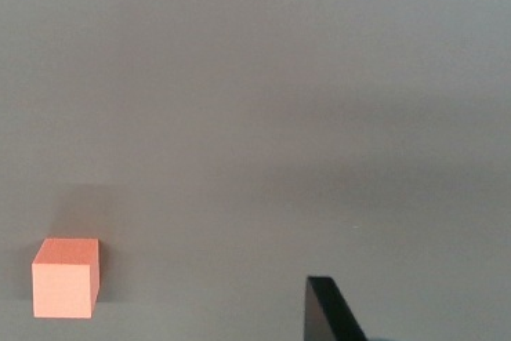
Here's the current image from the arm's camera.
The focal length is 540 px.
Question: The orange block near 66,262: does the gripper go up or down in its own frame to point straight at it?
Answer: Shift down.

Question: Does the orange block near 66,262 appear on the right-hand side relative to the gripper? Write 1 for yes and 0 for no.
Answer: 0

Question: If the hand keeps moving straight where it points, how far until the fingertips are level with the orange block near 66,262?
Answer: Something like 376 mm.

